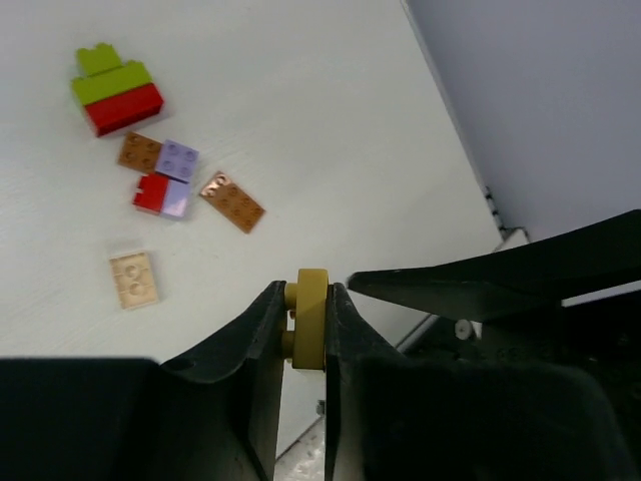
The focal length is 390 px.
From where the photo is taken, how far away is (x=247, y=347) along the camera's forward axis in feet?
0.283

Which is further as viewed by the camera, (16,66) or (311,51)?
(311,51)

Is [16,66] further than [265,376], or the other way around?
[16,66]

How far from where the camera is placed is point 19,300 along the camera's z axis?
12.48 inches

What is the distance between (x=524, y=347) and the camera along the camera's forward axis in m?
0.176

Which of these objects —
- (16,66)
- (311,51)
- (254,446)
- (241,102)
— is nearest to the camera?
(254,446)

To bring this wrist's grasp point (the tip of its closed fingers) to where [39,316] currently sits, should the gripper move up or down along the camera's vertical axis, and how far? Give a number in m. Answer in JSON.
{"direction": "down", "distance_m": 0.041}

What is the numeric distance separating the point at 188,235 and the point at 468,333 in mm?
403

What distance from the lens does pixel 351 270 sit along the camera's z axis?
18.75 inches

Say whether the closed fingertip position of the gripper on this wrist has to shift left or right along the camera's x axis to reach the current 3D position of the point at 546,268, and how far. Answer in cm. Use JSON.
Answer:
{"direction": "right", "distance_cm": 9.3}

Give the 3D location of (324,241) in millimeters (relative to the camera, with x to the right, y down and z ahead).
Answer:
(9, -7, 459)

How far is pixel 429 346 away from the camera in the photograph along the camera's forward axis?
51.6 cm

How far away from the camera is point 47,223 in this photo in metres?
0.328

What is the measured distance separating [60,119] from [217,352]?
13.74 inches

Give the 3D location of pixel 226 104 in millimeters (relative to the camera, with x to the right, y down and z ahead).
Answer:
(-94, -148, 408)

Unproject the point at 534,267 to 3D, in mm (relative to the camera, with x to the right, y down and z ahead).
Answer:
(84, 8, 150)

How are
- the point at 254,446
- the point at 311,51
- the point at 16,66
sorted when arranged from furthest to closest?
the point at 311,51 → the point at 16,66 → the point at 254,446

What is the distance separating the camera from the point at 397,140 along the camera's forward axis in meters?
0.518

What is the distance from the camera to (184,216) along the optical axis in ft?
1.258

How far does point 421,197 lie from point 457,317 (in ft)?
1.191

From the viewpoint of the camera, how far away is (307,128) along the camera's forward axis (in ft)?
1.488

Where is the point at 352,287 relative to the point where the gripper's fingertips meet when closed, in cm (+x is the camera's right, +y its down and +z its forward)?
(2.3, 0.3, 4.0)

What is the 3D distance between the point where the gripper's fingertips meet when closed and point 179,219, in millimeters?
268

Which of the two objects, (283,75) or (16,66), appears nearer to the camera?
(16,66)

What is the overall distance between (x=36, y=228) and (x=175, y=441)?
35.5cm

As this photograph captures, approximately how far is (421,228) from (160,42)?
1.236 ft

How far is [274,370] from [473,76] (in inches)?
23.10
